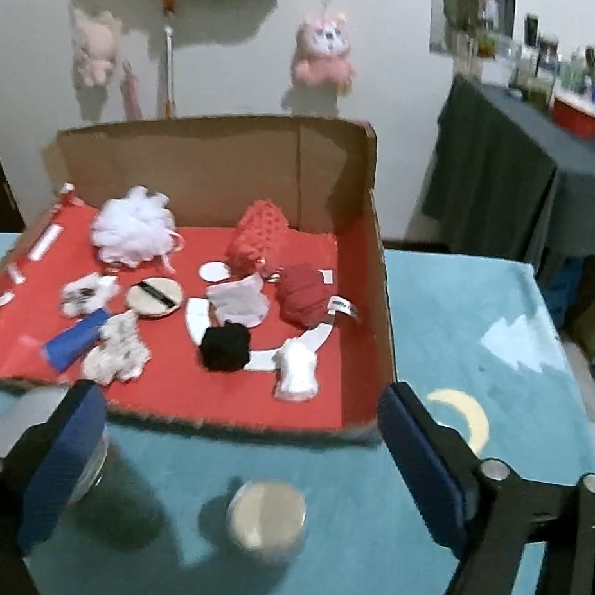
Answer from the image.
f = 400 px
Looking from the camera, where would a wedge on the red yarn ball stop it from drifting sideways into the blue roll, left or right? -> Left
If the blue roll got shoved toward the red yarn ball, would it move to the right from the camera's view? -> Yes
